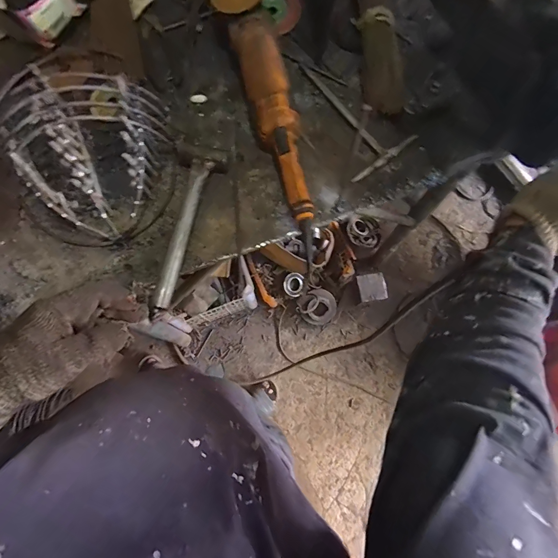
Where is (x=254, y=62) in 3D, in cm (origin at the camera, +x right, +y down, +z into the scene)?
(-3.4, -30.1, 48.7)

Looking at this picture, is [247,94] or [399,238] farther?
[399,238]

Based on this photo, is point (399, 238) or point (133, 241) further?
point (399, 238)

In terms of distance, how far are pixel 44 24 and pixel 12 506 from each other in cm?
63.9

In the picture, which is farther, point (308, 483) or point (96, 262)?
point (308, 483)

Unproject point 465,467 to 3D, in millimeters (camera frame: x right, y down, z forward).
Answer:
(126, 127, 236)

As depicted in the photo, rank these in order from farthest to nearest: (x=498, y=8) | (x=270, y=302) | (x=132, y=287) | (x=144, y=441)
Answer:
1. (x=270, y=302)
2. (x=498, y=8)
3. (x=132, y=287)
4. (x=144, y=441)

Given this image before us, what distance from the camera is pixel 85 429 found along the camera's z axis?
29.0 cm

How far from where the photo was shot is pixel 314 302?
1.245 meters

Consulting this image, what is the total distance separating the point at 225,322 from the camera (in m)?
1.343

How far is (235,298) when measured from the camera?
1.217 m

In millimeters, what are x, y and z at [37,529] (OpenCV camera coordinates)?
(-144, 150, 209)

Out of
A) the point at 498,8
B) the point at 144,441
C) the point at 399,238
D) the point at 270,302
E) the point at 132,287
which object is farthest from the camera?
the point at 270,302

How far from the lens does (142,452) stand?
0.286m

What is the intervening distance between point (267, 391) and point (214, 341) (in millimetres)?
275

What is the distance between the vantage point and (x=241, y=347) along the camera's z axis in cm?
133.3

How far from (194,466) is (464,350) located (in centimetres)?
25.3

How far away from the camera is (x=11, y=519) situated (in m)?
0.208

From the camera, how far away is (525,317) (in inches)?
12.34

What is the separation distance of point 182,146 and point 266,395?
0.964 meters

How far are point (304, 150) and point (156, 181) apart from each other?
0.225 m

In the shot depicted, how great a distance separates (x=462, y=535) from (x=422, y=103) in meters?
0.492

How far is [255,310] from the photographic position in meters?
1.364
